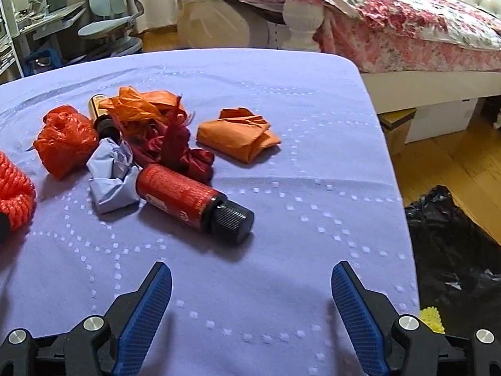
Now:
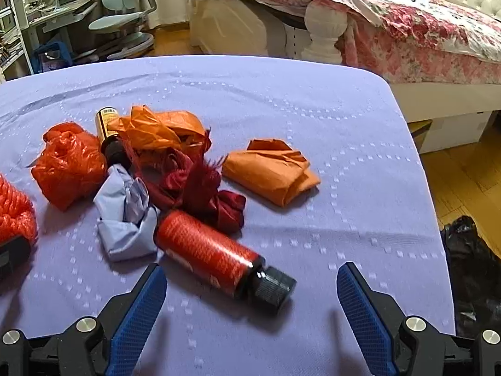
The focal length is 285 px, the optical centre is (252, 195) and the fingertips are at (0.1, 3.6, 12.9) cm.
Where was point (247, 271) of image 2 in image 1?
[210, 203]
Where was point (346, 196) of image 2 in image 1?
[304, 153]
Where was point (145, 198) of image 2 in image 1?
[130, 156]
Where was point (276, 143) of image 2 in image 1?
[242, 111]
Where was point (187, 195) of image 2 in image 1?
[164, 152]
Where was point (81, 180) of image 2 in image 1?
[76, 151]
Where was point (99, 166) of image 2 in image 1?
[91, 138]
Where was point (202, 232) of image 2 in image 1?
[175, 176]
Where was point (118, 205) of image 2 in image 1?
[107, 165]
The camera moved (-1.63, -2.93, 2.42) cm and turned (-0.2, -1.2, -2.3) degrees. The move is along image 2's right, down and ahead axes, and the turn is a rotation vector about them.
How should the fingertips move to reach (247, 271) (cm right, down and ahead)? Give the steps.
In image 1: (210, 203)
Lens distortion: small
With the camera's turn undone = (210, 203) rotated by (0.2, 1.2, 2.3) degrees = (216, 200)
Disparity in y = 200 - 271 = -71 px
Pixels from centre = 200 - 195 = 5 px
Depth = (focal length · move down - pixels from centre · move ahead) / disparity = (285 · (-2.93) - 5 · 2.42) / (-71) = (-835.05 - 12.1) / (-71) = -847.15 / (-71) = 11.9 cm
Right of the camera = (x - centre x) · depth / focal length = (247 - 252) · 11.9 / 285 = -0.2 cm
Down from the camera = (y - centre y) · depth / focal length = (271 - 195) · 11.9 / 285 = 3.2 cm
From the fingertips = (right, down, depth) - fingertips = (-0.2, 3.2, 11.9) - (0.1, 3.6, 12.9) = (-0.3, -0.4, -1.0) cm
If I closed now, would that point be between the fingertips? yes
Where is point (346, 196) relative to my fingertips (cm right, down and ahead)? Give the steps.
In image 1: (304, 153)
Lens distortion: small
With the camera's turn undone = (304, 153) rotated by (0.2, 1.2, 2.3) degrees = (312, 154)
Disparity in y = 154 - 196 = -42 px
Pixels from centre = 154 - 195 = -41 px
Depth = (focal length · move down - pixels from centre · move ahead) / disparity = (285 · (-2.93) - (-41) · 2.42) / (-42) = (-835.05 - (-99.22)) / (-42) = -735.83 / (-42) = 17.5 cm
Right of the camera ≈ 6.0 cm
Down from the camera ≈ 0.1 cm
From the fingertips = (right, down, depth) - fingertips = (6.0, 0.1, 17.5) - (0.1, 3.6, 12.9) = (5.9, -3.5, 4.6) cm
If I closed now, would that point be between the fingertips? no
